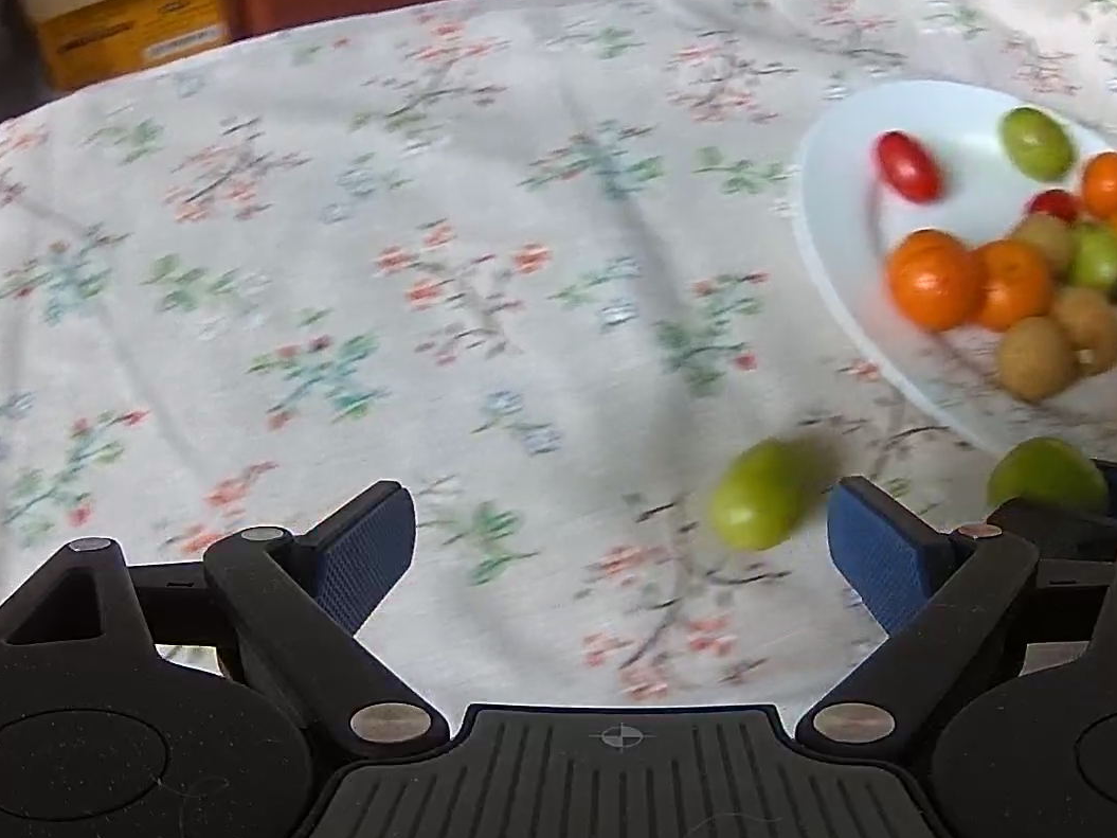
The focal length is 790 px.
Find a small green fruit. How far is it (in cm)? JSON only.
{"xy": [758, 495], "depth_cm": 19.2}
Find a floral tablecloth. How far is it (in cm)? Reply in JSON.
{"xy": [370, 249], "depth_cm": 25.4}
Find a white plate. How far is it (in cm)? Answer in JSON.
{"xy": [846, 228], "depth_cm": 26.8}
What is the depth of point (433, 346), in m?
0.232
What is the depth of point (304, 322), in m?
0.232
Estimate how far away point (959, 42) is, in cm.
37.9
